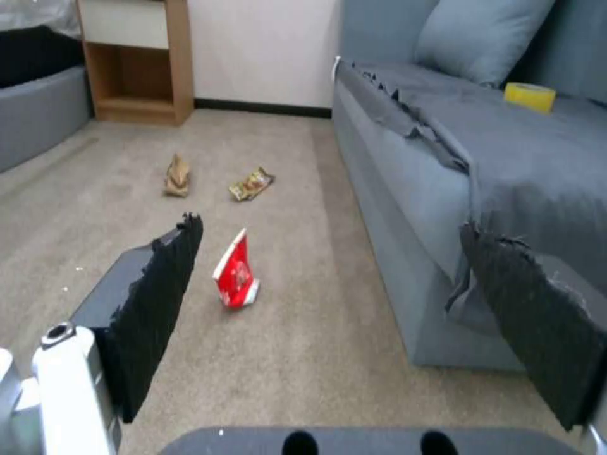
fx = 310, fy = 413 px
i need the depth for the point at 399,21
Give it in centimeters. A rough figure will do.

156cm

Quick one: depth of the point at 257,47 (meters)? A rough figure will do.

1.74m

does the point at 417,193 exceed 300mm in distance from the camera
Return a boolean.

true

